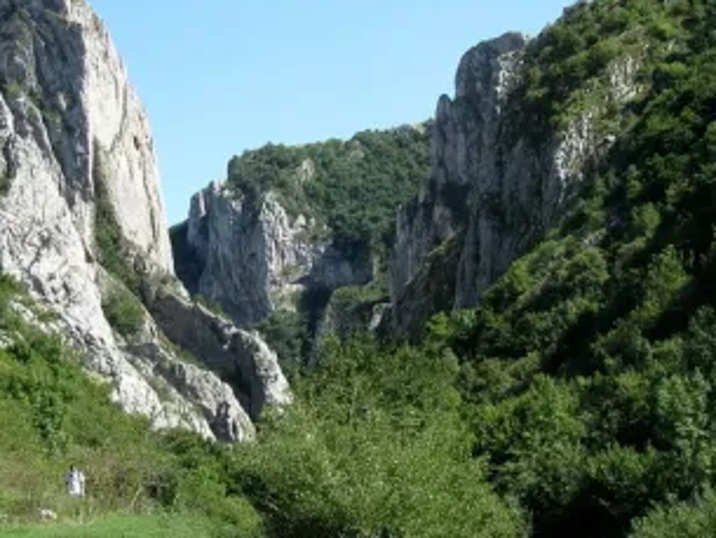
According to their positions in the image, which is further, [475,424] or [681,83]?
[681,83]

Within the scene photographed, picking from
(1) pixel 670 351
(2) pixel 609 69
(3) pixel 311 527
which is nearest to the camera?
(3) pixel 311 527

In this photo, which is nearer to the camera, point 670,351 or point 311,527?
point 311,527

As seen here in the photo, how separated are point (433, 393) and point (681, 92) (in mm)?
27148

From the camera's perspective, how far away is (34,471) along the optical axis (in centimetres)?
5014

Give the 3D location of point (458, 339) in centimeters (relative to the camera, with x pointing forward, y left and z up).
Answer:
(6685, -570, -400)

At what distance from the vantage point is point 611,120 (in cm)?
7533

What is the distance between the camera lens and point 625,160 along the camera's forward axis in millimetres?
68638

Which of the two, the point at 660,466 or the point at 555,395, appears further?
the point at 555,395

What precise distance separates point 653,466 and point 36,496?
79.8ft

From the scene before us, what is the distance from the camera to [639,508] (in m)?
34.6

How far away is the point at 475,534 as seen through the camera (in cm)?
3339

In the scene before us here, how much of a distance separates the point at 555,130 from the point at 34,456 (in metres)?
41.1

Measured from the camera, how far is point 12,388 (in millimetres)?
75679

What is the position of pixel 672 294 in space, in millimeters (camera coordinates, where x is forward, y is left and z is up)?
(47776, -12612, -1028)

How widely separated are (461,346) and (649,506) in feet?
106

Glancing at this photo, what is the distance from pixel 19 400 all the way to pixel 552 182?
37.2 meters

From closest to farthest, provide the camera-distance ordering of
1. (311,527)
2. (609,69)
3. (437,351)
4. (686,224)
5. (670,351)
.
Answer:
1. (311,527)
2. (670,351)
3. (686,224)
4. (437,351)
5. (609,69)

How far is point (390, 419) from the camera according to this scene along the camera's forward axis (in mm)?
36985

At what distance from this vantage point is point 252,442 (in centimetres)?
3668

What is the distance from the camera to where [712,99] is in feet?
204

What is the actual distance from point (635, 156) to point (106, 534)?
4758 cm

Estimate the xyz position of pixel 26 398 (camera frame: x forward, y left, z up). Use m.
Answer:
(74.95, 21.67, -8.45)
